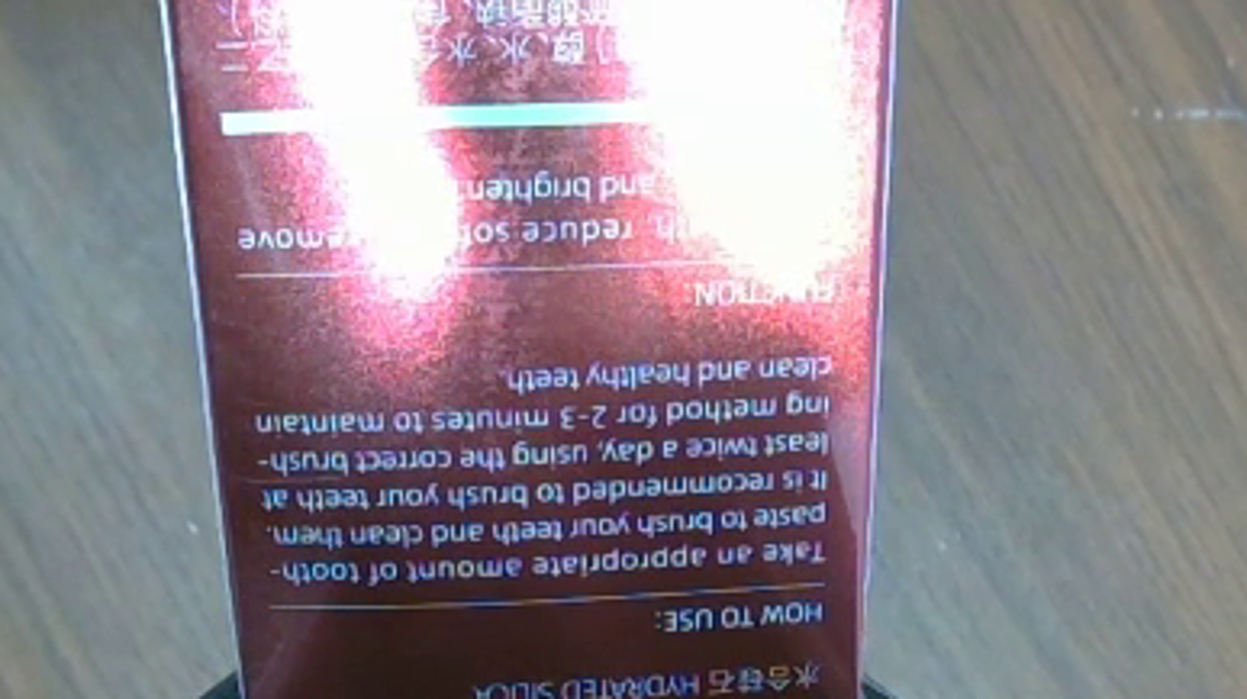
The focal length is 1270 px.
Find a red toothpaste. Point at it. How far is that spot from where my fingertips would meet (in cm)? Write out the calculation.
Where the fingertips would meet: pixel (561, 675), depth ≈ 14.9 cm
Red toothpaste: pixel (530, 1), depth ≈ 9.3 cm
Ahead = object depth - fingertip depth = 9.3 - 14.9 = -5.6 cm
Right of the fingertips ≈ -0.2 cm
Down from the fingertips ≈ -5.6 cm
Straight-line distance = √(ahead² + right² + down²) = √((-5.6)² + (-0.2)² + (-5.6)²) = 7.9 cm
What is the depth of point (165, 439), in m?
0.277
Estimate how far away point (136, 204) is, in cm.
27.5
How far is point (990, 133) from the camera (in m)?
0.283
